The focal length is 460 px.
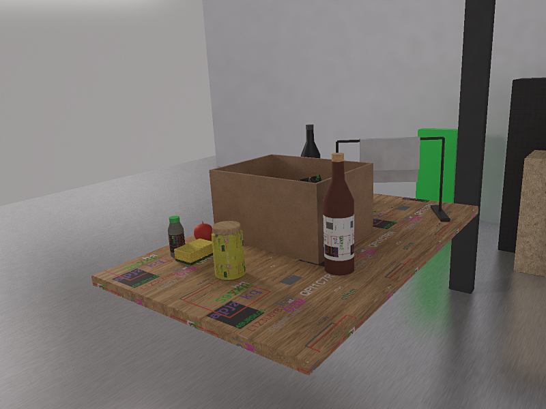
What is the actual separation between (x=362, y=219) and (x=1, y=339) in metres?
2.052

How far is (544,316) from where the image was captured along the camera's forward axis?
229.8 cm

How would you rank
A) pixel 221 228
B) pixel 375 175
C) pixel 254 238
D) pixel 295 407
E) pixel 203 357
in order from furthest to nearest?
1. pixel 203 357
2. pixel 295 407
3. pixel 375 175
4. pixel 254 238
5. pixel 221 228

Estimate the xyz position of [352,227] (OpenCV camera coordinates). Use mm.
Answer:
(195, 56, 1125)

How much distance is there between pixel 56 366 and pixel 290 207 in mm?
1549

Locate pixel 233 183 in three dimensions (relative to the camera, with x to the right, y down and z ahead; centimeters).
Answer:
(-11.8, -6.4, 135.3)

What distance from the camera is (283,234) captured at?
4.173ft

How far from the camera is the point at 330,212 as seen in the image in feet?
3.629

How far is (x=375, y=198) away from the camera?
1.804 m

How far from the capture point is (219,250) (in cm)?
112.3

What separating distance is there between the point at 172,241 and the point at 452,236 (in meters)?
0.857

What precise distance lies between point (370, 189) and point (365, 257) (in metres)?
0.239

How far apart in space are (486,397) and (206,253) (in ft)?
4.158

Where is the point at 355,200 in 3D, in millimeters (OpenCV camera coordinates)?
(237, -13, 1321)

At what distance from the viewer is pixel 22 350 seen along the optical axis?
7.399 feet

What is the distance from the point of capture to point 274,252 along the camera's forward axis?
131.4cm

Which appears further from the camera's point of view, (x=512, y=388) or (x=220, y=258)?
(x=512, y=388)

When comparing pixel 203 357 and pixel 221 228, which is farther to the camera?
pixel 203 357

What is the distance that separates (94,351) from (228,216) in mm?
1280

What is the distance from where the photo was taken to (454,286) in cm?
260.7

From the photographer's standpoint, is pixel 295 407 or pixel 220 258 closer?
pixel 220 258

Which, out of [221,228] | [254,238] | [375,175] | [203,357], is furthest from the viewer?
[203,357]

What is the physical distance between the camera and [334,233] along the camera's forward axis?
3.663ft
